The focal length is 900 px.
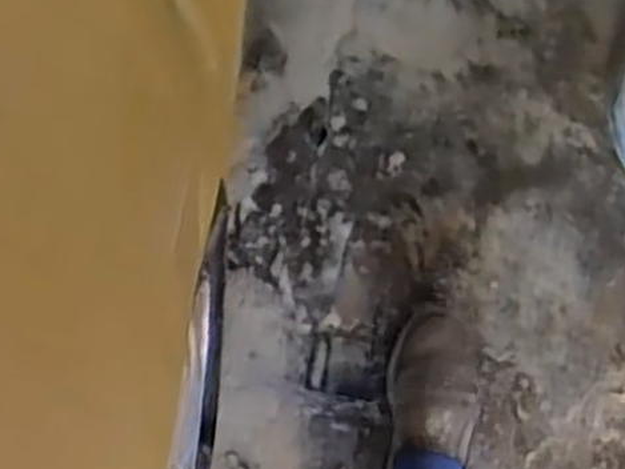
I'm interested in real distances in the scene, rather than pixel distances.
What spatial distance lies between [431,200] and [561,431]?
320 millimetres

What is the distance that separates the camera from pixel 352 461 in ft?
3.431

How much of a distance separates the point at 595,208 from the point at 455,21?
0.266 meters

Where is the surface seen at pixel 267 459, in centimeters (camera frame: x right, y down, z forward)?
(-5.1, 26.4, 104.4)

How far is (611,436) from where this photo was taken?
3.447 ft

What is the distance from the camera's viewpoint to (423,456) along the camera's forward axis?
3.187ft

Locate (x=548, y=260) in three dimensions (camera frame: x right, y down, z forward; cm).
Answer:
(27.9, 3.1, 104.2)

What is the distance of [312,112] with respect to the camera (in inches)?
40.47

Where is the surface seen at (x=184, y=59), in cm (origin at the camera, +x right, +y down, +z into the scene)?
(-5.0, -6.9, 38.4)

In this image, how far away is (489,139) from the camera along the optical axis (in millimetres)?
1029

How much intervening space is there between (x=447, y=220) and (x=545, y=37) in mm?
233

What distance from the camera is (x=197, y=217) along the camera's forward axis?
0.413 m

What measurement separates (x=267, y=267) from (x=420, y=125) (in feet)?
0.771

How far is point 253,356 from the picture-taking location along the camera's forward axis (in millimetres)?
1038

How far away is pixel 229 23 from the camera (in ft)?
1.493

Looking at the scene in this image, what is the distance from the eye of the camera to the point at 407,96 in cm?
102.7
